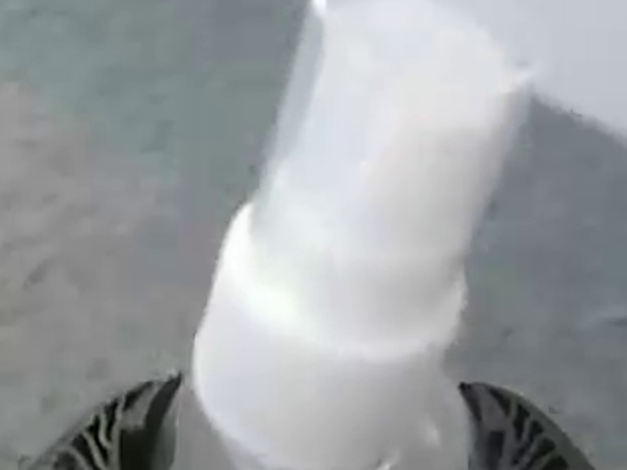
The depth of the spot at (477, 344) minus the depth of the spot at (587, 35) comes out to -11.8 centimeters.
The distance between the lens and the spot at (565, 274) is 52.0 centimeters.
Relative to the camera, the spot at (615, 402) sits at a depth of 46.6 centimeters.
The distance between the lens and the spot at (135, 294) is 49.4 centimeters.
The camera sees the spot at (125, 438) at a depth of 11.4 centimeters.
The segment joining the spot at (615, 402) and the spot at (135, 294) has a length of 26.0 centimeters.
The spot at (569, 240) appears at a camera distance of 53.6 centimeters.
